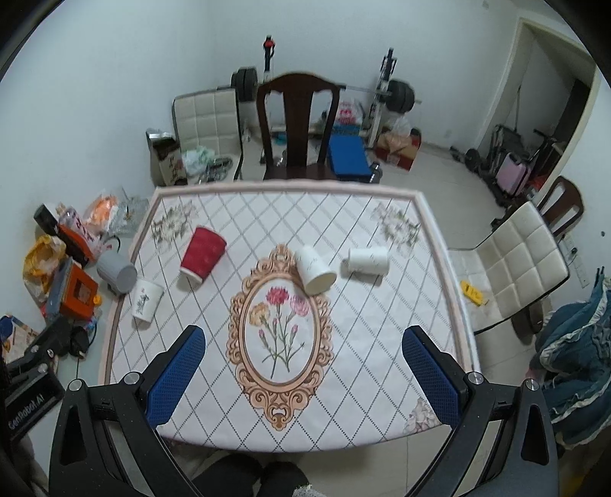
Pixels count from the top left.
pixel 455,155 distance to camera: 87.6 inches
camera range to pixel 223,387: 15.0 inches
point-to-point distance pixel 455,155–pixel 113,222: 125.0 inches
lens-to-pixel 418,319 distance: 18.5 inches
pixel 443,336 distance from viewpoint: 17.6 inches
